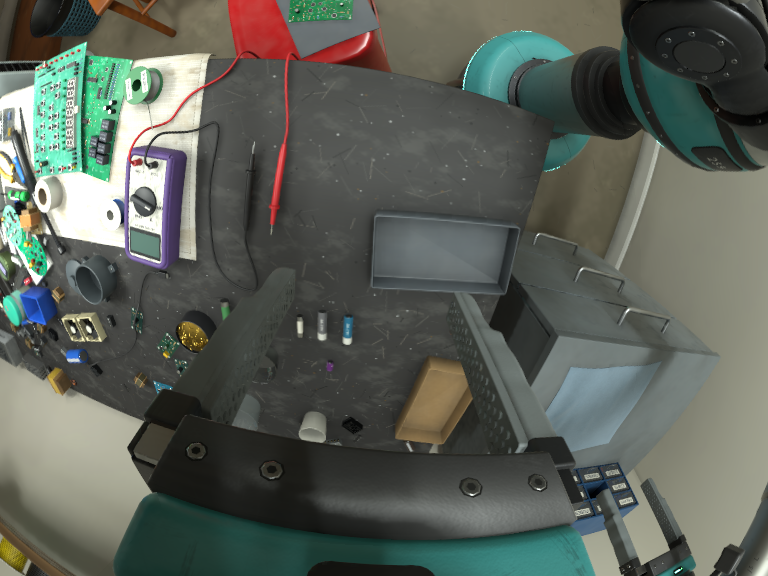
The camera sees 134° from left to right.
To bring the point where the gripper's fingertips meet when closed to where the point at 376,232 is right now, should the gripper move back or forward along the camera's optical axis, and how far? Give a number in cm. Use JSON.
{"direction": "forward", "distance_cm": 26.7}

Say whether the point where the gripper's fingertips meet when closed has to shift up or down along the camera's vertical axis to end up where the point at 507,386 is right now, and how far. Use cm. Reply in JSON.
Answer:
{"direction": "down", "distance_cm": 2.9}

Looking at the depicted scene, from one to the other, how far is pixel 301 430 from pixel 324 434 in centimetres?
5.1

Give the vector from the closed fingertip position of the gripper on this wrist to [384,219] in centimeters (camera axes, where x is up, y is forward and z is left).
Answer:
(9.4, 25.9, -0.6)

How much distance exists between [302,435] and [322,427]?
0.161 ft

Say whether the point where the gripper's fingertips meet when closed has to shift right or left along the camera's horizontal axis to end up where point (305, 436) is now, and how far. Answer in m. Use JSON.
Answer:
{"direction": "left", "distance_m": 0.148}

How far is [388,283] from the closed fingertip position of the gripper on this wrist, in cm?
28.0

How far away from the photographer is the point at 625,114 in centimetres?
32.7

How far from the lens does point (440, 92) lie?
352 mm

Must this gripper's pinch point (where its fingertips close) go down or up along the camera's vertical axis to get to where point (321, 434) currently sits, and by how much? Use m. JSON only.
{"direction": "down", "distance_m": 0.284}

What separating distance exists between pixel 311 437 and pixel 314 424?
0.049 m

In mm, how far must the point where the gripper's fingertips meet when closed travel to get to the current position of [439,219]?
253

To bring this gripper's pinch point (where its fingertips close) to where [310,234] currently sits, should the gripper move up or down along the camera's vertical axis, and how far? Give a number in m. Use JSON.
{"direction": "up", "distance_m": 0.077}

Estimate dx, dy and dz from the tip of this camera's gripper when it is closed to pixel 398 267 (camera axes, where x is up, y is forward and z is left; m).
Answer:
(0.032, 0.290, -0.026)

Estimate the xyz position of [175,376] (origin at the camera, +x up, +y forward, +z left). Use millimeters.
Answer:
(-183, 567, 431)

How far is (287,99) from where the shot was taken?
0.350 metres

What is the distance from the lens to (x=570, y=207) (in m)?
1.105

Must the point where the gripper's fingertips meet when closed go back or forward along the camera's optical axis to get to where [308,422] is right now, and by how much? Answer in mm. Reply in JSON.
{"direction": "forward", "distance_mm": 401}

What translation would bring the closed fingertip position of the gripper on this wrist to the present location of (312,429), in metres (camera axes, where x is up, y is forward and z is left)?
(-0.280, 0.437, 0.138)

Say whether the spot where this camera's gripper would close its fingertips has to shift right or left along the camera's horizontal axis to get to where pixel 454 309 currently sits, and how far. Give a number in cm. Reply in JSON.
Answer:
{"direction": "right", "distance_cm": 4.1}
